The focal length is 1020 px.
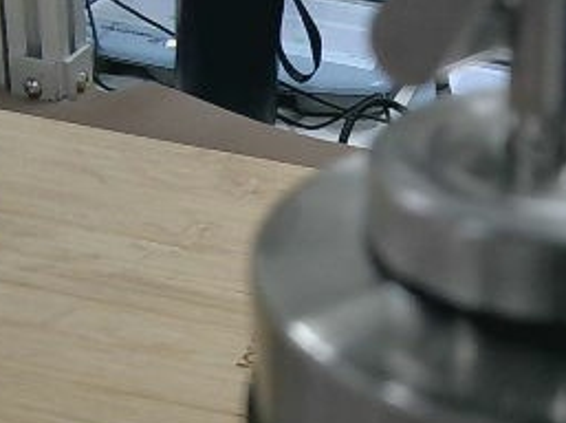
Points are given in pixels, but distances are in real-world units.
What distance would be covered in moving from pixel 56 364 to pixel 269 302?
161 mm

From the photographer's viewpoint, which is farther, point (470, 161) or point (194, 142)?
point (194, 142)

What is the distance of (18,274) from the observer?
1.336 ft

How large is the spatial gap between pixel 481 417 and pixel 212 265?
0.799 feet

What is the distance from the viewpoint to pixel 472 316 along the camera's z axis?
0.202 meters

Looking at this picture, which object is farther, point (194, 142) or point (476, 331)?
point (194, 142)

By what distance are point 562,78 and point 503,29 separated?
0.015 meters

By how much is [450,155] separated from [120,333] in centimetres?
19.5

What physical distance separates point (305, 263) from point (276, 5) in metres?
0.478

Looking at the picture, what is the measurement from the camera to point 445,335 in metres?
0.202

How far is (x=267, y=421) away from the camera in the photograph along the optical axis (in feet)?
0.739

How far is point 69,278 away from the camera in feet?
1.332

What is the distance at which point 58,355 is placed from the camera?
0.367m

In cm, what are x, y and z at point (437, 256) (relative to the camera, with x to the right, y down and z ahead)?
(3.1, 0.9, 20.3)

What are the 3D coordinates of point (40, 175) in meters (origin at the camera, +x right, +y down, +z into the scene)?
(-0.106, -0.016, 0.471)

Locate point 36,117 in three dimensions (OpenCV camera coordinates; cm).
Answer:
(-11.8, -4.5, 51.6)

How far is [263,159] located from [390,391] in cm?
31.1

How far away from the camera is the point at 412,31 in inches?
7.28

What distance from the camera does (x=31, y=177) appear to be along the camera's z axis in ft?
1.538

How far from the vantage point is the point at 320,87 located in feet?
2.573
